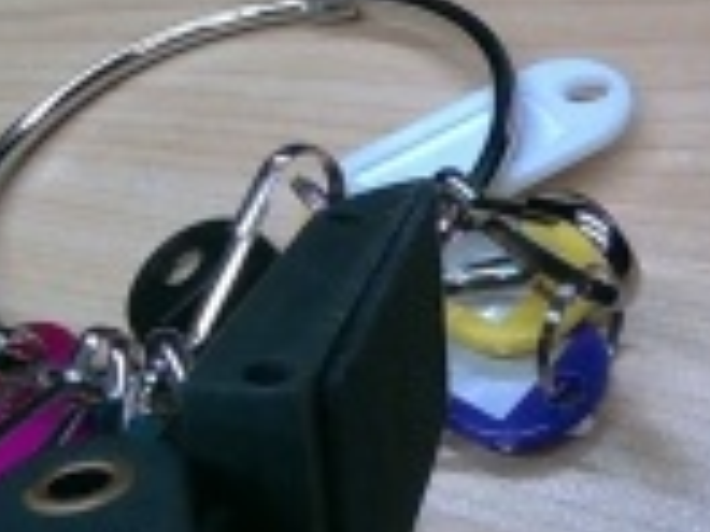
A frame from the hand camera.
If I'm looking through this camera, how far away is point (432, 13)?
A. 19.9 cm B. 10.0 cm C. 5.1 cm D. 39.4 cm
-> A.
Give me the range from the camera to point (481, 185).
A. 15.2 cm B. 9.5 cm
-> A.
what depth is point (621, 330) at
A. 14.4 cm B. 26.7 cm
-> A.
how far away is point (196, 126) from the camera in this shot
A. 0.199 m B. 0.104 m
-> A.
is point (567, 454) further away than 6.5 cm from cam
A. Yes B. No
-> A.
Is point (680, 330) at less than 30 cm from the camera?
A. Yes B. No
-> A.
